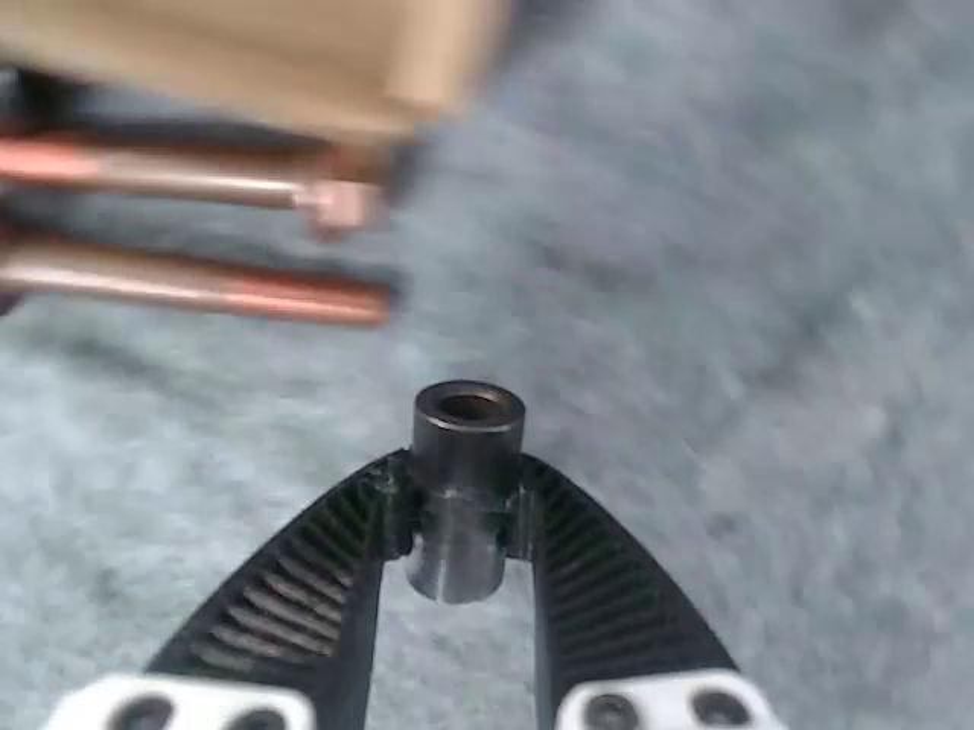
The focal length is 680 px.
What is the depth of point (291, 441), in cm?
13.9
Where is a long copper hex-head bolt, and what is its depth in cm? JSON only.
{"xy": [38, 262], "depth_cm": 11.7}
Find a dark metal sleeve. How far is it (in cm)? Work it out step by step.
Pixel: (467, 425)
Opposite edges: (452, 603), (472, 382)
Size in the image = √((472 − 452)² + (603 − 382)²) = 222 px
Real size ≈ 3.6 cm
Distance from the camera = focal length × real size ÷ size in the image = 680 × 3.6 ÷ 222 = 11.0 cm
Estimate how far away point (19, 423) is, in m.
0.137
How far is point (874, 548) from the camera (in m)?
0.144
